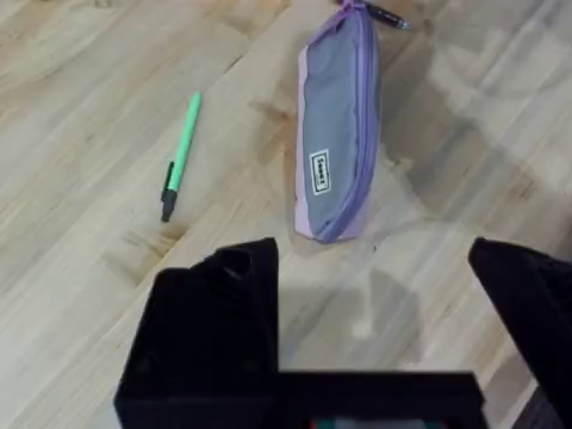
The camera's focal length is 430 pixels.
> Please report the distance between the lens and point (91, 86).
It's 46.8 cm away.
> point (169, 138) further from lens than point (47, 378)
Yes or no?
yes
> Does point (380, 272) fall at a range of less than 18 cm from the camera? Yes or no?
no
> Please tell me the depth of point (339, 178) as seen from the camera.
Somewhere near 38.2 cm.
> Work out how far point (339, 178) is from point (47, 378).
I get 32.4 cm.
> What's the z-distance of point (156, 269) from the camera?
It's about 42.5 cm away.
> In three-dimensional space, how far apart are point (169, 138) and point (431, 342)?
Looks like 33.8 cm.
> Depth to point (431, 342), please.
Depth: 42.6 cm.
